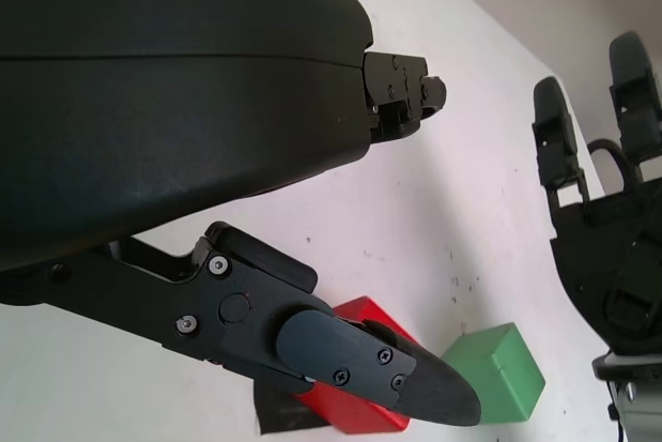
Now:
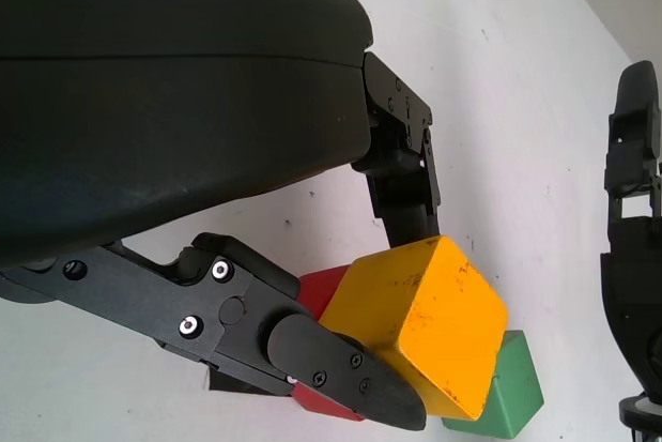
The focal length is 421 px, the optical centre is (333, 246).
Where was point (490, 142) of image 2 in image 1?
[445, 161]
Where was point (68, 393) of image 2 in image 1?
out of view
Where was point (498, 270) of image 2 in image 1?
[477, 272]
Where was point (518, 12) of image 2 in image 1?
[442, 43]
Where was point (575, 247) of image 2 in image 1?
[536, 238]
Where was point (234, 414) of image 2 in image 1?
out of view
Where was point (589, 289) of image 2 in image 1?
[557, 273]
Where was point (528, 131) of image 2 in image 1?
[474, 144]
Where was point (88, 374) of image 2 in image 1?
[155, 441]
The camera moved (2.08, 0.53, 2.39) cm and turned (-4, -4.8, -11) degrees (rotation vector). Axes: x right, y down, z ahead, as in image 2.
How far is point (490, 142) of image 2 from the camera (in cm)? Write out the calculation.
Match in image 1: (445, 161)
Lens distortion: small
Corrected for the turn = (445, 161) rotated by (4, 4.8, 11) degrees = (503, 155)
Shift in x = 503 - 490 = 13 px
Pixels from centre = 503 - 333 = 170 px
Depth = (focal length · move right - pixels from centre · move ahead) / shift = (421 · 2.08 - 170 · 2.39) / 13 = (875.68 - 406.3) / 13 = 469.38 / 13 = 36.1 cm
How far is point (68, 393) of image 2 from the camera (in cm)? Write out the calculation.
Match in image 1: out of view, so can't triangulate
Estimated depth ≈ 14.8 cm
